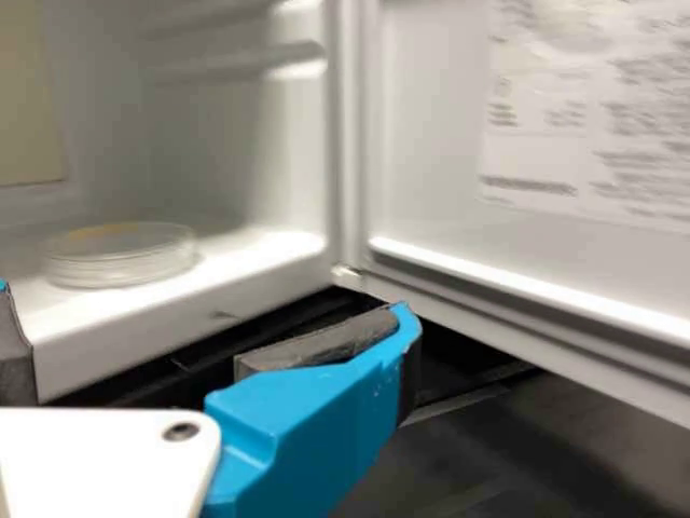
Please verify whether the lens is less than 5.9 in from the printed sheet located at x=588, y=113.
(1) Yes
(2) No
2
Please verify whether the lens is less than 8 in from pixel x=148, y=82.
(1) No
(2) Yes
1
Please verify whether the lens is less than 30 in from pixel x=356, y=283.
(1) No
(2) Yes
2
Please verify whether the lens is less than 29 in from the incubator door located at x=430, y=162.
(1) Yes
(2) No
1
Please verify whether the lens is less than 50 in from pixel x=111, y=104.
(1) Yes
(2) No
1
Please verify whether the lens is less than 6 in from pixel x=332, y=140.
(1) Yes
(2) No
2
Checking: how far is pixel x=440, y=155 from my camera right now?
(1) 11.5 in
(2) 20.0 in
1
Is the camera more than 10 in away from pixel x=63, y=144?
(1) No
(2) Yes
2
